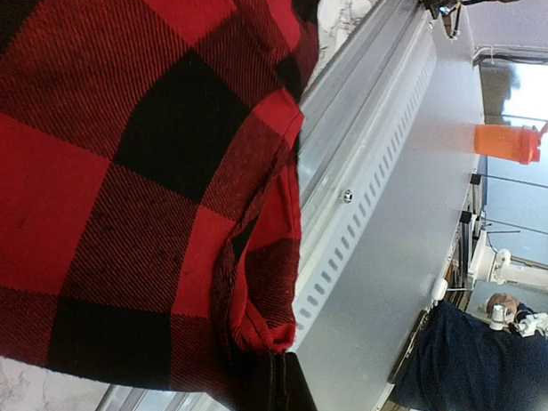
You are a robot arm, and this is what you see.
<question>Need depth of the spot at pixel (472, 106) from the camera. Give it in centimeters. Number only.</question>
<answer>53.1</answer>
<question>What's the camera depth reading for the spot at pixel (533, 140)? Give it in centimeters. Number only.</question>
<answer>48.3</answer>
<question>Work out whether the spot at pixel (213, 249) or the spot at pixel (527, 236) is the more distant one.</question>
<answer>spot at pixel (527, 236)</answer>
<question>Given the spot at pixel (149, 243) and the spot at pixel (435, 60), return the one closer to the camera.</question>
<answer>spot at pixel (149, 243)</answer>
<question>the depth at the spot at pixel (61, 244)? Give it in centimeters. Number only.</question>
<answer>6.4</answer>
